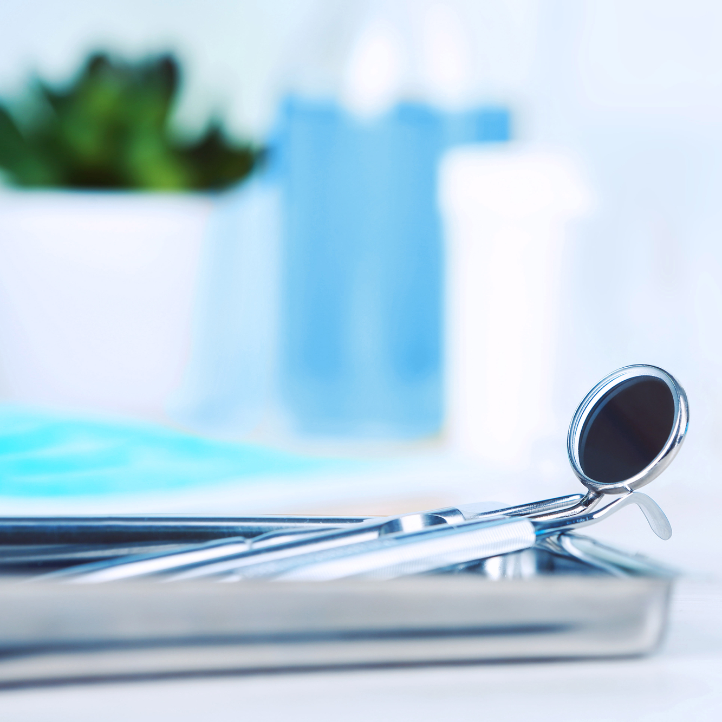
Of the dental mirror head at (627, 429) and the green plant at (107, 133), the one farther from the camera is the green plant.
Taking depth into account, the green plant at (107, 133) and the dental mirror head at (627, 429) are 22.0 centimetres apart.
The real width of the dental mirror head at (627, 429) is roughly 2.6 centimetres.
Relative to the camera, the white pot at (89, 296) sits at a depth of 41.0 centimetres.
